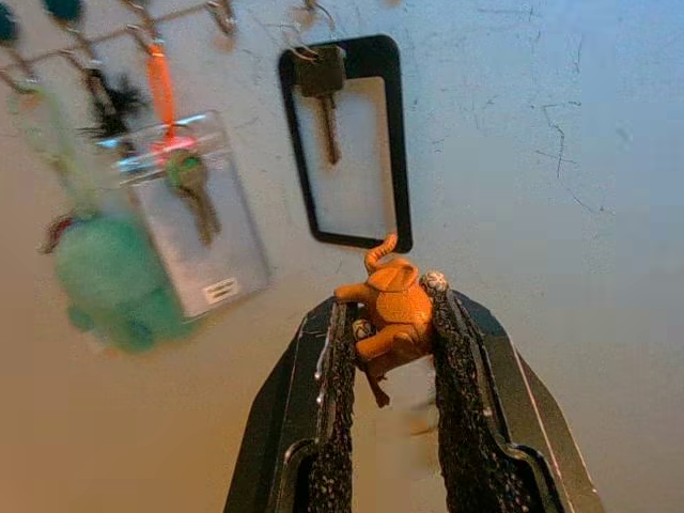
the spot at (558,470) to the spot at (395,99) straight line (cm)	17
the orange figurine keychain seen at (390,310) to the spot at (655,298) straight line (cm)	20
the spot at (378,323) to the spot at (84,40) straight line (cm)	23
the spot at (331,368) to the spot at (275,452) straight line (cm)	2
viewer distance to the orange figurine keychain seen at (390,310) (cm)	10
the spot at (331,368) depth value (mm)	85
